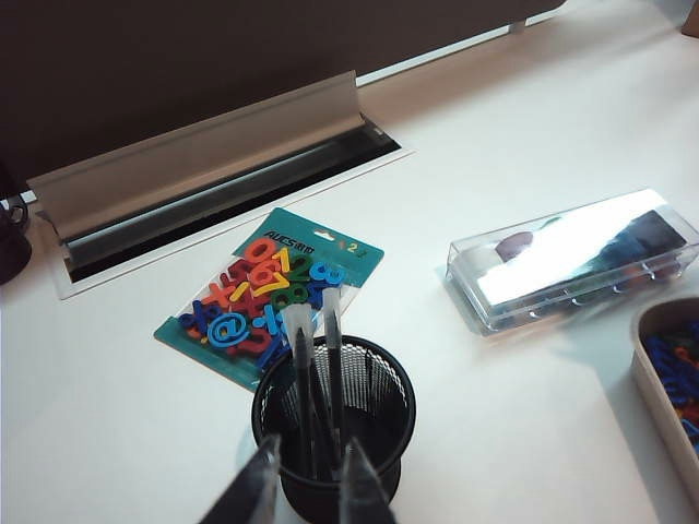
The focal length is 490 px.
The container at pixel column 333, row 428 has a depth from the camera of 0.306 m.
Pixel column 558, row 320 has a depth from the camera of 0.423 m.
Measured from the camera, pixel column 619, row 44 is 0.735 m away.
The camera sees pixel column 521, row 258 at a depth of 0.419 m.
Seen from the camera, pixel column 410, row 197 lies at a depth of 0.528 m.
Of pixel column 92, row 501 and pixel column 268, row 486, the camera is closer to pixel column 268, row 486.
